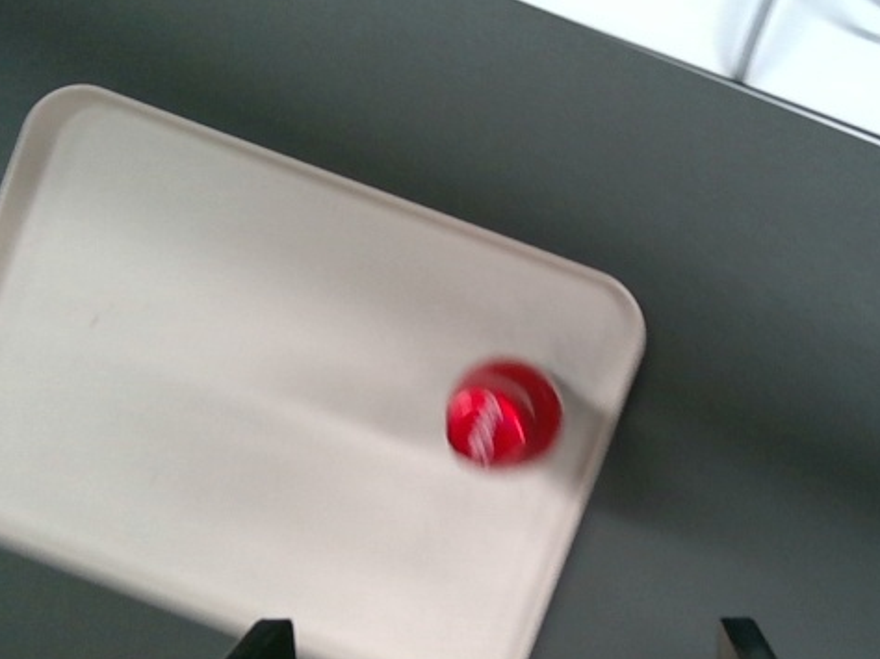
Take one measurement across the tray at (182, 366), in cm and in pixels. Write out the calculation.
Actual size ≈ 27.4 cm
Opposite edges: (193, 616), (354, 183)
Apparent size = sqrt((354 - 193)^2 + (616 - 183)^2) = 462 px
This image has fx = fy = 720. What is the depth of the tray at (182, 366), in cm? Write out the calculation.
Distance from the camera = focal length * actual size / apparent size = 720 * 27.4 / 462 = 42.7 cm
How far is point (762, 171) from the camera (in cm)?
42.0
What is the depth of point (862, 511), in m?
0.421
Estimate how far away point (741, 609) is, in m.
0.422
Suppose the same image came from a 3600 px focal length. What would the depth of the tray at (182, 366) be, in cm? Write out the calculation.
Distance from the camera = focal length * actual size / apparent size = 3600 * 27.4 / 462 = 213.5 cm
